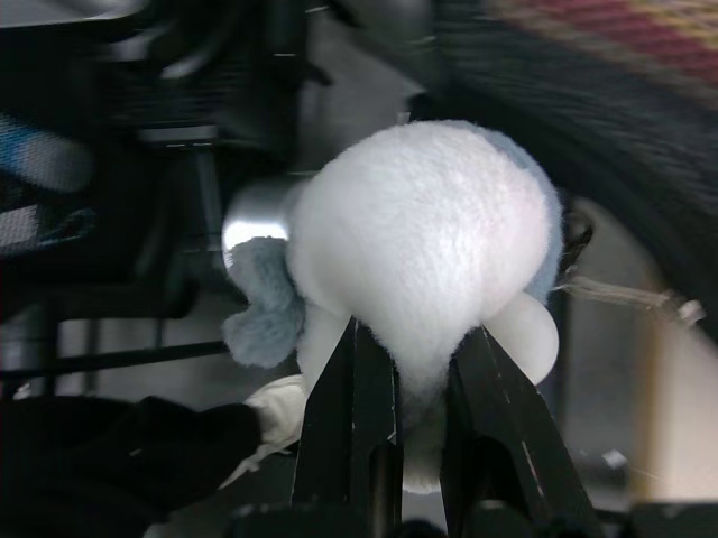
* **the surface at (x=54, y=181) depth estimate:** 445 mm.
* **depth reading for the white fluffy plush at (x=415, y=235):** 73 mm.
* **the white fluffy plush at (x=415, y=235)–the surface at (x=390, y=438) distance:** 32 mm.
* **viewer distance to the surface at (x=344, y=297):** 83 mm.
